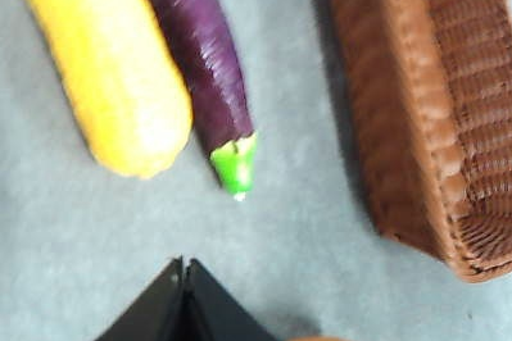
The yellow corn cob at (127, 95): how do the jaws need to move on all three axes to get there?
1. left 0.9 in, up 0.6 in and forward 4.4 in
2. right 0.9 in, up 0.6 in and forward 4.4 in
1
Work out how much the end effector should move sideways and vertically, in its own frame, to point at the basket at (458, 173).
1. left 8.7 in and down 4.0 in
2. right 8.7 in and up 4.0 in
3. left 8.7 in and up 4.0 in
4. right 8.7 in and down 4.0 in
4
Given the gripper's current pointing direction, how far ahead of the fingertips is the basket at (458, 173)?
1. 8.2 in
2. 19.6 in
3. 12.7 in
3
